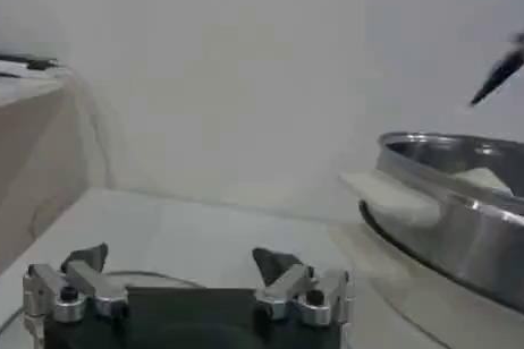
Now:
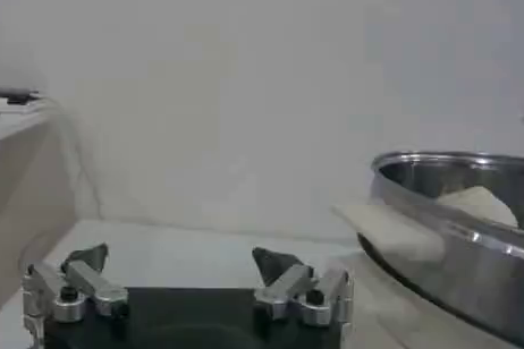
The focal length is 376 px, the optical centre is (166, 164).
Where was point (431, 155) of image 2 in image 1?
[437, 137]
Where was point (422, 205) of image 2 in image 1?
[424, 175]
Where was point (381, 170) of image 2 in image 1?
[388, 145]
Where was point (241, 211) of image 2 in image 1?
[248, 188]
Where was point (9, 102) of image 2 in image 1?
[29, 67]
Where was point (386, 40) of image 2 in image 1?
[405, 24]
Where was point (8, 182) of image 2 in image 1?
[23, 148]
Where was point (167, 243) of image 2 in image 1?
[174, 213]
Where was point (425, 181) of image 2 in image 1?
[431, 159]
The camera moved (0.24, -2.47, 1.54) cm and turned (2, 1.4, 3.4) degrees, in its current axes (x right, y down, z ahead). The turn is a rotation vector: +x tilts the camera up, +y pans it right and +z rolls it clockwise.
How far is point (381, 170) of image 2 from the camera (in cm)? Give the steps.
Match in image 1: (388, 145)
Lens distortion: small
With the camera's turn undone = (388, 145) rotated by (-2, -1.4, -3.4) degrees = (374, 146)
Shift in y = 146 - 170 = -24 px
Pixels from centre = 146 - 164 = -18 px
Depth = (focal length * move down - pixels from centre * move ahead) / shift = (376 * (-2.47) - (-18) * 1.54) / (-24) = (-928.72 - (-27.72)) / (-24) = -901 / (-24) = 37.5 cm
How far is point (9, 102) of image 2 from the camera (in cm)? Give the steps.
Match in image 1: (29, 67)
Lens distortion: small
With the camera's turn undone = (29, 67) rotated by (-2, -1.4, -3.4) degrees = (14, 89)
Shift in y = 89 - 102 = -13 px
Pixels from centre = 89 - 164 = -75 px
Depth = (focal length * move down - pixels from centre * move ahead) / shift = (376 * (-2.47) - (-75) * 1.54) / (-13) = (-928.72 - (-115.5)) / (-13) = -813.22 / (-13) = 62.6 cm
